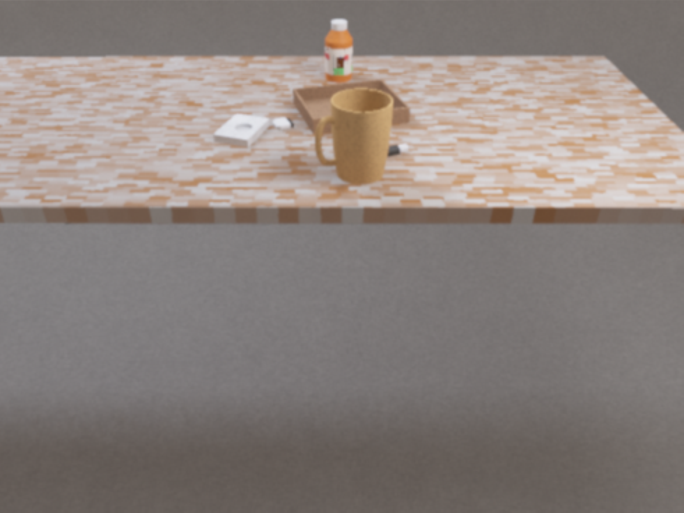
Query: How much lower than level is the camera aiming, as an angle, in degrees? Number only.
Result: 36
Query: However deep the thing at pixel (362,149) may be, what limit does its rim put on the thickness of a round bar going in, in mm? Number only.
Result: 84
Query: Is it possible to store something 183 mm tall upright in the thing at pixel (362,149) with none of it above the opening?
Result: No.
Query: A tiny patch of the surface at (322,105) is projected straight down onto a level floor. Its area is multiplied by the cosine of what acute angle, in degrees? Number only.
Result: 1
